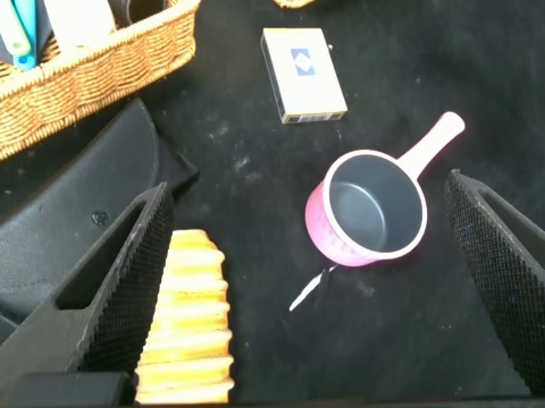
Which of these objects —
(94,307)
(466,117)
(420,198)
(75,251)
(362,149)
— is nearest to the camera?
(94,307)

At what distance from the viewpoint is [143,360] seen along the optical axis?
0.223m

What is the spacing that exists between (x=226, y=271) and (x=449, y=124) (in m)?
0.221

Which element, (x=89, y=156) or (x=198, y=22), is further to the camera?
(x=198, y=22)

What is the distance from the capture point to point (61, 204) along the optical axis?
0.769 ft

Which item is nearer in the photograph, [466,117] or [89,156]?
[89,156]

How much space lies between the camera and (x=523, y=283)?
7.9cm

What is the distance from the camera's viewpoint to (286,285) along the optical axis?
0.957 ft

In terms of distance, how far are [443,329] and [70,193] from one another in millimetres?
310

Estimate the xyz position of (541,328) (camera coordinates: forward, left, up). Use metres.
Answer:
(0.074, -0.056, -0.026)

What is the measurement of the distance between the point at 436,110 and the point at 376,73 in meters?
0.078

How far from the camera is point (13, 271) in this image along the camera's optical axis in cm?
22.0

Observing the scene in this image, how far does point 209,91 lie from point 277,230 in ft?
0.461

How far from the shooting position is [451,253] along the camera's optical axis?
1.112ft

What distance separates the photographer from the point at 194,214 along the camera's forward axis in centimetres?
29.1

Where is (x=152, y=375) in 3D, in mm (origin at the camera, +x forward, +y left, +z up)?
(219, 71, -103)

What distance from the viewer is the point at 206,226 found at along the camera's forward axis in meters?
0.291

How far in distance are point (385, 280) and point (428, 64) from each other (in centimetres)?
26.1

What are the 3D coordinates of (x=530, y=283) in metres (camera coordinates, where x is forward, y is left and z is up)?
(0.077, -0.056, -0.017)

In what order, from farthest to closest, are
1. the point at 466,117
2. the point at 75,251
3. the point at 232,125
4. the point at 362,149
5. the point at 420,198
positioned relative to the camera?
the point at 466,117, the point at 362,149, the point at 232,125, the point at 420,198, the point at 75,251

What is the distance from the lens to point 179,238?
254 millimetres

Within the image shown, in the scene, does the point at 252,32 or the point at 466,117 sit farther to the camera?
the point at 466,117

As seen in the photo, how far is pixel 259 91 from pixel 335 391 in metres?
0.264
